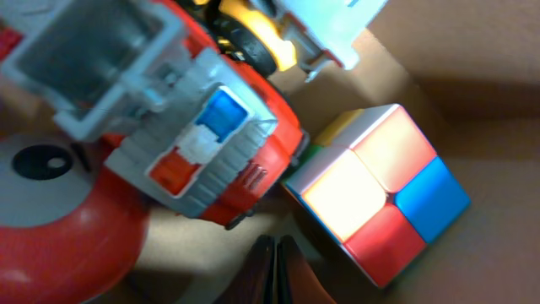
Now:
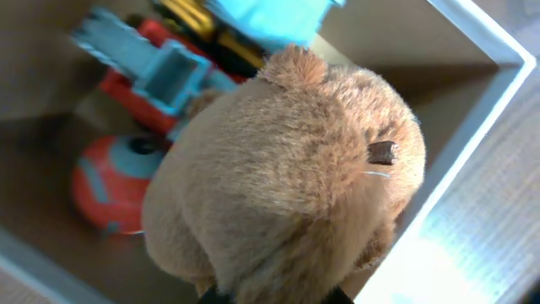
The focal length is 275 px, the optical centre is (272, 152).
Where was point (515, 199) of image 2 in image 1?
out of view
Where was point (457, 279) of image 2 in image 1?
out of view
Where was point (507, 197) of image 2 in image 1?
out of view
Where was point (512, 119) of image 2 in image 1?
out of view
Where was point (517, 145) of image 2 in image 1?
out of view
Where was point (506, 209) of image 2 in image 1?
out of view
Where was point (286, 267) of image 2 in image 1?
moved
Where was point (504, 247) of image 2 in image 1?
out of view
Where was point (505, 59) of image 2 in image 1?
out of view
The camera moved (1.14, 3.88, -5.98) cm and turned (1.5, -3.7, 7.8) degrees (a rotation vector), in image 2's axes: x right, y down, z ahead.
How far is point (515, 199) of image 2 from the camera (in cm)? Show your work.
Match in image 1: out of view, so can't triangulate
Estimated depth ≈ 22.4 cm
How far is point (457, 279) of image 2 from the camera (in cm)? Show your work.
Match in image 1: out of view, so can't triangulate
Estimated depth ≈ 22.2 cm
